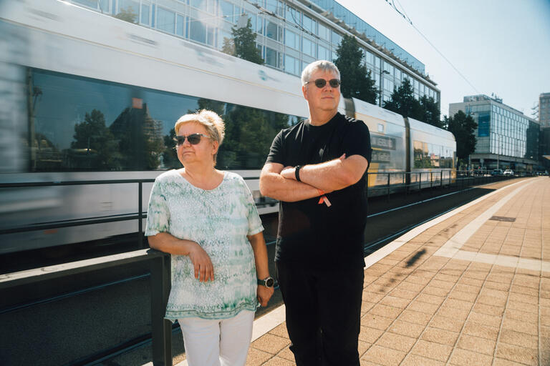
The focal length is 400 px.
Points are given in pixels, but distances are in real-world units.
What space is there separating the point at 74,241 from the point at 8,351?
1997 millimetres

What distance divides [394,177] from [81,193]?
11596 mm

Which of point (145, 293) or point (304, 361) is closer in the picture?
point (304, 361)

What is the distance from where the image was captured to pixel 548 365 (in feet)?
8.59

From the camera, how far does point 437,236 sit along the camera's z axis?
698 cm

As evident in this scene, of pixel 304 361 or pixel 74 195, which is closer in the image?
pixel 304 361

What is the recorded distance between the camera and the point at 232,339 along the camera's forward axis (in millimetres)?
1887

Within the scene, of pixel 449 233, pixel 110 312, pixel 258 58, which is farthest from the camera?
pixel 258 58

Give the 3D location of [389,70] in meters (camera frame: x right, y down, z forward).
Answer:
(15.55, -15.26, 54.38)

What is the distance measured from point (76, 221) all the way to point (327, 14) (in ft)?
127

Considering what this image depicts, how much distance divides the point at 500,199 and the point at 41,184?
52.6 feet

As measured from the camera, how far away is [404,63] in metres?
58.3

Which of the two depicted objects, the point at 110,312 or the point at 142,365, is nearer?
the point at 142,365

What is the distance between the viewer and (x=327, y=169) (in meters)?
1.95

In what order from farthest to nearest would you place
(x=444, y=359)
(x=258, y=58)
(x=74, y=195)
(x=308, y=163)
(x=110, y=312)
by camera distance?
(x=258, y=58) → (x=74, y=195) → (x=110, y=312) → (x=444, y=359) → (x=308, y=163)

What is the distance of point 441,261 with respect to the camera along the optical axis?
5312 millimetres

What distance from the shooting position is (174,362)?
2.83 metres

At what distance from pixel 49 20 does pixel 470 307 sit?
5478 mm

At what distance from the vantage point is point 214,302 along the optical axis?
179 centimetres

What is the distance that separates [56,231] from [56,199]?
387 millimetres

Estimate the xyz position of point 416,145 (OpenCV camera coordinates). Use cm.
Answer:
(612, -163, 1739)

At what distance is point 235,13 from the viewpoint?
31078mm

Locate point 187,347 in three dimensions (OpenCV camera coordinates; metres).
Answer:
(-0.40, 0.75, 1.84)
